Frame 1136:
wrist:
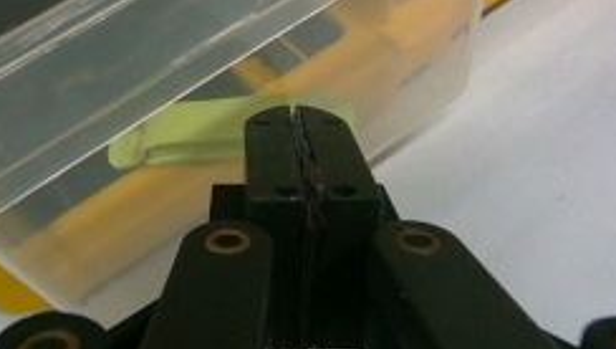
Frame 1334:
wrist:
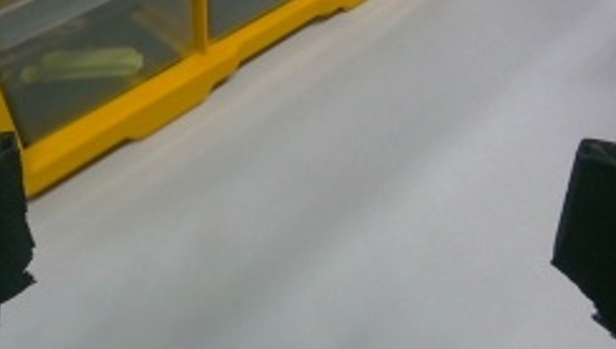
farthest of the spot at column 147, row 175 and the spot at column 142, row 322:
The spot at column 147, row 175.
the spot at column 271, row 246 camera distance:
265 mm.
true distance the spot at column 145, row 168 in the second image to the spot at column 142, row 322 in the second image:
87 mm.
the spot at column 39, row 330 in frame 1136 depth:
58 mm.
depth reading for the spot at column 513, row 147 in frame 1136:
170 mm.
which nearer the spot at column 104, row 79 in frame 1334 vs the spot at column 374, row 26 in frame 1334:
The spot at column 104, row 79 in frame 1334.
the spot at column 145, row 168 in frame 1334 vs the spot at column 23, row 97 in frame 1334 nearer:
The spot at column 23, row 97 in frame 1334.
